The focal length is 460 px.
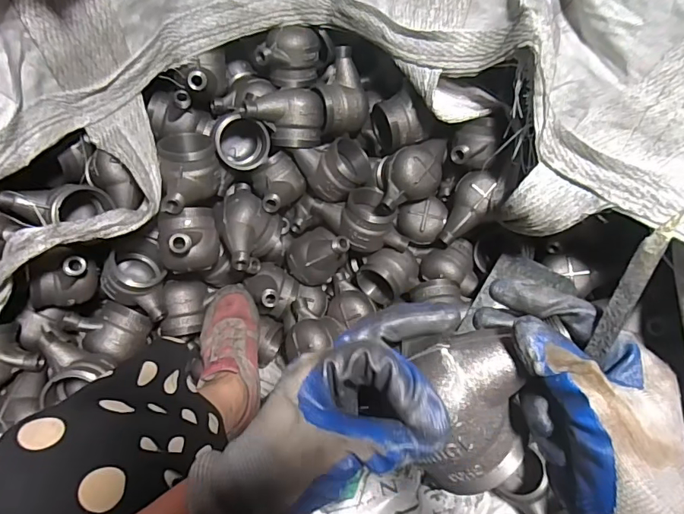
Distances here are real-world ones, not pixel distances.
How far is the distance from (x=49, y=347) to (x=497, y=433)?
56.7cm

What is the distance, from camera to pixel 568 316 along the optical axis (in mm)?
266

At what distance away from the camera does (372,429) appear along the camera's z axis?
0.782 ft

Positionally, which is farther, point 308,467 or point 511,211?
point 511,211

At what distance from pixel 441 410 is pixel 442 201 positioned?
21.58 inches

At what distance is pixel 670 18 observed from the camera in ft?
1.68

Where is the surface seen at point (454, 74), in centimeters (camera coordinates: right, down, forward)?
(14.8, -24.0, 60.5)

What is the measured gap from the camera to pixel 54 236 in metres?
0.50

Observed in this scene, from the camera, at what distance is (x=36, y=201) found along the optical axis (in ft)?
1.91

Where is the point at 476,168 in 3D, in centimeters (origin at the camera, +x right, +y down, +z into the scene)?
(19.7, -13.0, 67.7)

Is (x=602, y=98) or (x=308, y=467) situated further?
(x=602, y=98)

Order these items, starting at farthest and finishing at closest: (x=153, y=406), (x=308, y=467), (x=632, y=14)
1. (x=632, y=14)
2. (x=153, y=406)
3. (x=308, y=467)

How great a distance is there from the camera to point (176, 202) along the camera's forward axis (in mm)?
599

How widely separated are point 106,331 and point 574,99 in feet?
2.24

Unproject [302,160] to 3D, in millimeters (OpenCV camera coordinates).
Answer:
(-60, -147, 699)

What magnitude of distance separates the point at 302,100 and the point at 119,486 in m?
0.53

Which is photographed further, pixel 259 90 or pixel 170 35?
pixel 259 90

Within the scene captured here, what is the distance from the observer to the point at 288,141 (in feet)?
2.24

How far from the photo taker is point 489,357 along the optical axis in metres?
0.26

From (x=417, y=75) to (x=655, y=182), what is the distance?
316 mm

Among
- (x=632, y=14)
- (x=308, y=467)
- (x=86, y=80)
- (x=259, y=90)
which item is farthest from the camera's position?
(x=259, y=90)

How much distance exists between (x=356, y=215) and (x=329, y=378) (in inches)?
17.91

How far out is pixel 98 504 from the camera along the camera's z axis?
269 millimetres
